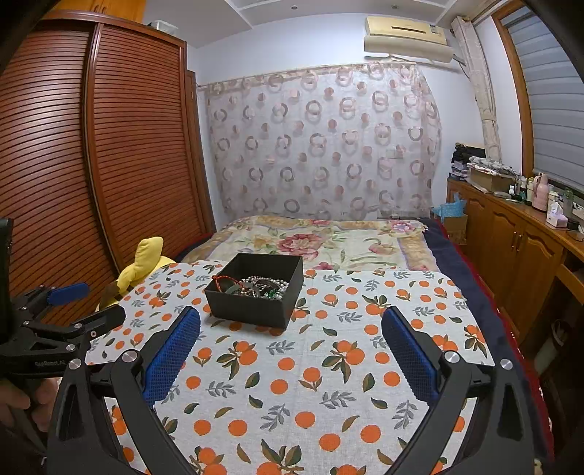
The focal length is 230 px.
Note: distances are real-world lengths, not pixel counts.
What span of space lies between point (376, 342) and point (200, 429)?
0.246 metres

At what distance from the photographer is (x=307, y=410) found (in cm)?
19.5

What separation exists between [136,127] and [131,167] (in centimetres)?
21.0

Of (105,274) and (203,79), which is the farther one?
(203,79)

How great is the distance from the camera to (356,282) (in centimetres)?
40.2

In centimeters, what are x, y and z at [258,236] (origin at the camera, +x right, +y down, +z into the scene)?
(-19.4, -5.9, 134.3)

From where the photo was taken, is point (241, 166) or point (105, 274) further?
point (241, 166)

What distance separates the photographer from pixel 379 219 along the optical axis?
208.7cm

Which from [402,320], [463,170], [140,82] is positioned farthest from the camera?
[463,170]

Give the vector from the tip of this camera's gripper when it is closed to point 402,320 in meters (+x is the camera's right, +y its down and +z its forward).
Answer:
(0.050, -0.003, -0.039)

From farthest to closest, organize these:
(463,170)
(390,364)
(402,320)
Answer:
(463,170) > (390,364) > (402,320)

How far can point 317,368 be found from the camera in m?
0.247

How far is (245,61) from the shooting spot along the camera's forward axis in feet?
5.545

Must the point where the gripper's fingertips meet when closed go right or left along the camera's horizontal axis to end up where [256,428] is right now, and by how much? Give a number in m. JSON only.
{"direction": "left", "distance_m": 0.036}

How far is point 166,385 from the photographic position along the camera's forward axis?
0.229 ft

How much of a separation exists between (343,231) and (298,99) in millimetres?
1377

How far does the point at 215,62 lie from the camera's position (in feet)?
5.661

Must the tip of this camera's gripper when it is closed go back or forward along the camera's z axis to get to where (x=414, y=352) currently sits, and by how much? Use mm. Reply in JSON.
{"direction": "back", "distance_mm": 56}

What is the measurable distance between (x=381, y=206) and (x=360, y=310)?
1921 mm

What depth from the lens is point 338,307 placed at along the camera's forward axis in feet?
1.134

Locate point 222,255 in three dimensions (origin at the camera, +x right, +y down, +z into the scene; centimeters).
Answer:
(-34.5, 4.6, 110.2)

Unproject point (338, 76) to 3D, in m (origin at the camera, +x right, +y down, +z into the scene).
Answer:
(0.443, -1.564, 1.597)

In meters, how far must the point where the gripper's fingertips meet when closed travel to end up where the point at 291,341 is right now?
0.189

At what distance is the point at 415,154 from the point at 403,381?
207.7 centimetres

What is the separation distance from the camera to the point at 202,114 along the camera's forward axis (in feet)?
6.451

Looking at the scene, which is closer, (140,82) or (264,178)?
(140,82)

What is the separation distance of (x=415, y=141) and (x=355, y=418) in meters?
2.159
